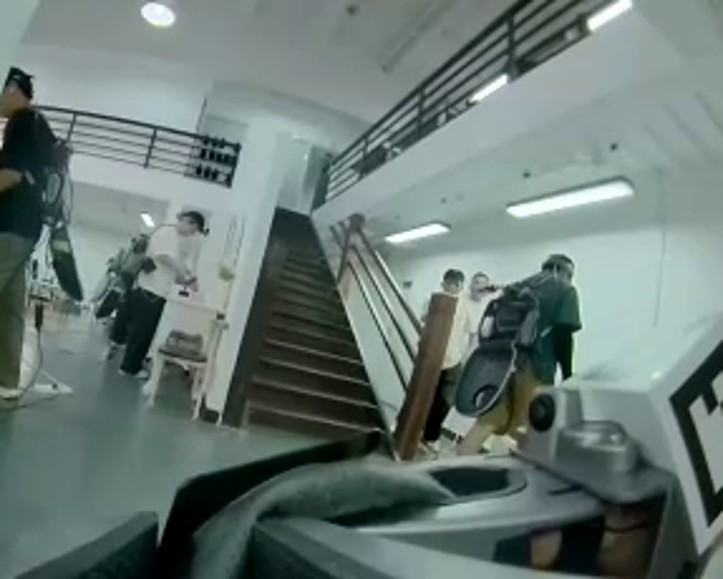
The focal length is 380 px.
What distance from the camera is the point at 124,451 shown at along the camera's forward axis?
1328mm

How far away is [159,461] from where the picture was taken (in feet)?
4.537

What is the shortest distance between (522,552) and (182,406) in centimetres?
257.8

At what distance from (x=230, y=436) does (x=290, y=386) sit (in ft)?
2.681

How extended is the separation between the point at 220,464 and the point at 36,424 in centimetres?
90.9

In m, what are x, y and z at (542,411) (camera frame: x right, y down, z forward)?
(0.094, 0.058, 0.197)

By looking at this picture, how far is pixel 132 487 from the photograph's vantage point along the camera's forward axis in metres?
1.089

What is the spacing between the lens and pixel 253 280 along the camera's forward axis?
2312 mm

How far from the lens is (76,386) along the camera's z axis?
6.072 feet

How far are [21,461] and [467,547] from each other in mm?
1513

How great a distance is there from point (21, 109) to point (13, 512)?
1589mm

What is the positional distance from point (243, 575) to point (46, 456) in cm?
153.5

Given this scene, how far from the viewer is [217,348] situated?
228.6 centimetres

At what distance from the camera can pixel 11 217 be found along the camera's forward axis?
1076 millimetres

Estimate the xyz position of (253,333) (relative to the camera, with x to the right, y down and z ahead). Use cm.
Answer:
(-64.9, 26.9, 228.7)

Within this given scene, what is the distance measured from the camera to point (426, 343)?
112.21 inches

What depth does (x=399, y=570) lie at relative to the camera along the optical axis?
70 millimetres

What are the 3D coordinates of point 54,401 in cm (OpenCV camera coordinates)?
(-158.3, 59.4, 149.9)
